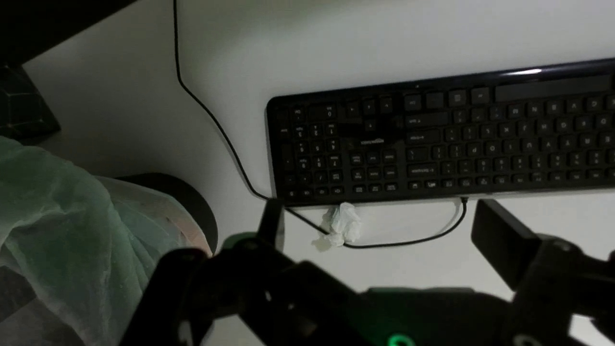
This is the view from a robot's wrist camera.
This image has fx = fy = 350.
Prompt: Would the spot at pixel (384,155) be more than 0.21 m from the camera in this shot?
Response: Yes.

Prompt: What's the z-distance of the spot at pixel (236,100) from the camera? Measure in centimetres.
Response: Approx. 43.6 cm.

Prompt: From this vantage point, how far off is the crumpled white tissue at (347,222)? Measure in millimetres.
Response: Approx. 426 mm.

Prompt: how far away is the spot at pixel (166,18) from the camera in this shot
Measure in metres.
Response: Approx. 0.419 m.

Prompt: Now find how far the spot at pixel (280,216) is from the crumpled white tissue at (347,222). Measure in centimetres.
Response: Approx. 29.2 cm.

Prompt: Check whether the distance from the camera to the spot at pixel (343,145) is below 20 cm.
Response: No.

